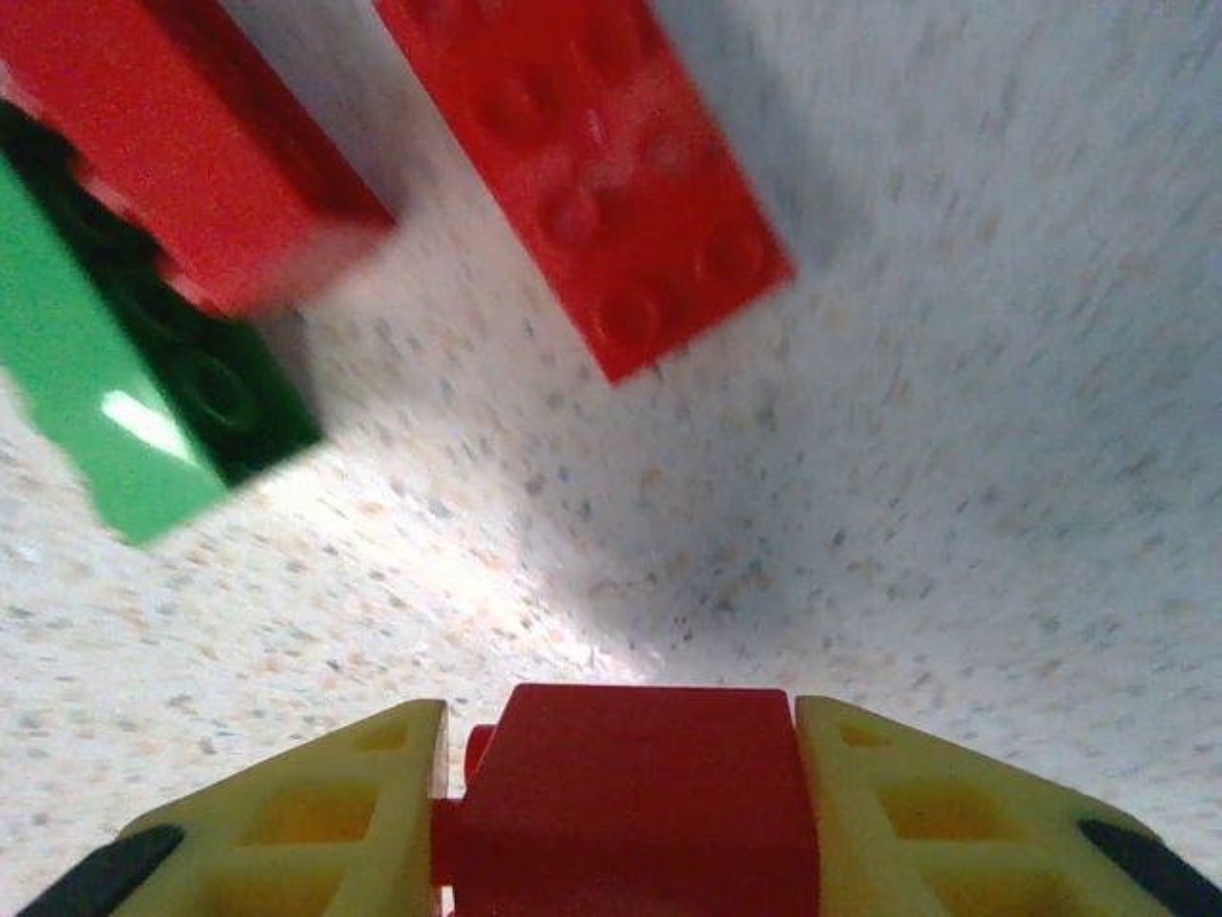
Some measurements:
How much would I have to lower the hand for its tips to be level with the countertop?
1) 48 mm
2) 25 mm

1) 48 mm

